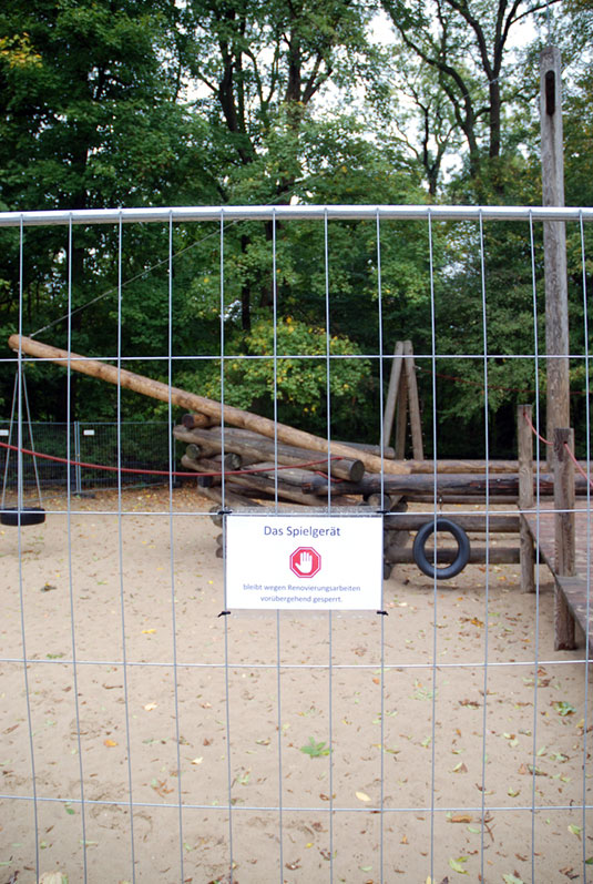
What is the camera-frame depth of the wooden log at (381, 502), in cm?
709.8
